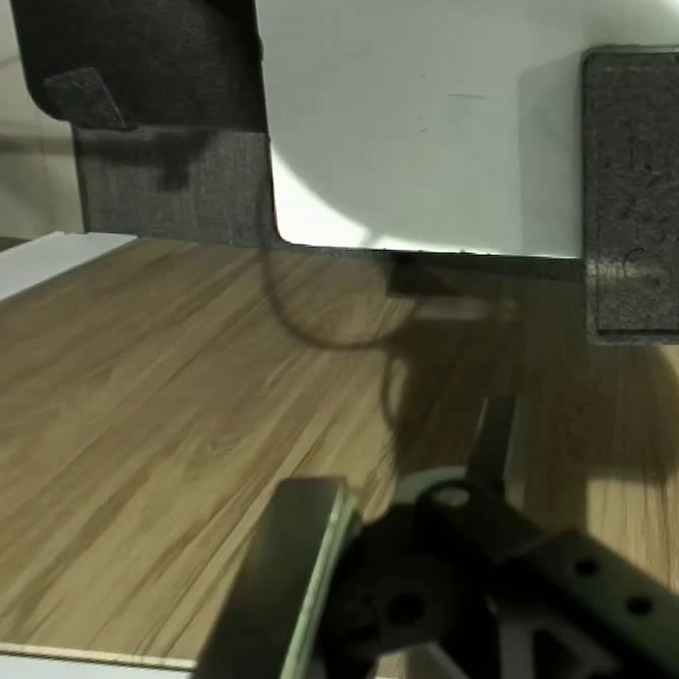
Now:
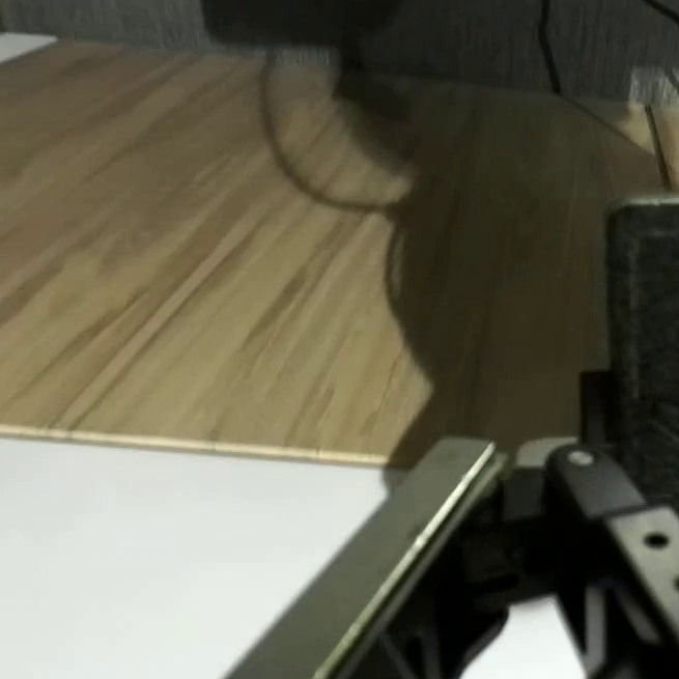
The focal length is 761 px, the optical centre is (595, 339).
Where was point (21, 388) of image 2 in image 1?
[116, 607]
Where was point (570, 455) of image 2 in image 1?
on the gripper
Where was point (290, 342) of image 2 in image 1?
hidden
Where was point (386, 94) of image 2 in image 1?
[436, 288]
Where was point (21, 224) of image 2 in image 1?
[110, 429]
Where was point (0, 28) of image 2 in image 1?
[87, 229]
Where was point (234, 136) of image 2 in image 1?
[301, 333]
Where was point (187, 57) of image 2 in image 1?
[255, 253]
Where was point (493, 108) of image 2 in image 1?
[536, 299]
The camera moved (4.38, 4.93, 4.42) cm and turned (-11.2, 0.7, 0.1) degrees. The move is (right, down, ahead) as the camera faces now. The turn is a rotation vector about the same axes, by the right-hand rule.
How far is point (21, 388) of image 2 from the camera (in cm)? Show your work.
Same point in image 1: (116, 607)
Lens distortion: small
Without the rotation = (116, 607) rotated by (11.2, -0.7, -0.1) degrees = (126, 451)
Disparity in x = 126 - 21 = 105 px
Pixels from centre = 126 - 595 = -469 px
Depth = (focal length * move right - pixels from centre * move ahead) / disparity = (761 * 4.38 - (-469) * 4.42) / 105 = (3333.18 - (-2072.98)) / 105 = 5406.16 / 105 = 51.5 cm
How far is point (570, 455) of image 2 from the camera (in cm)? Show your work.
Same point in image 1: it moves with the camera, so can't triangulate
Depth by eye ≈ 12.4 cm
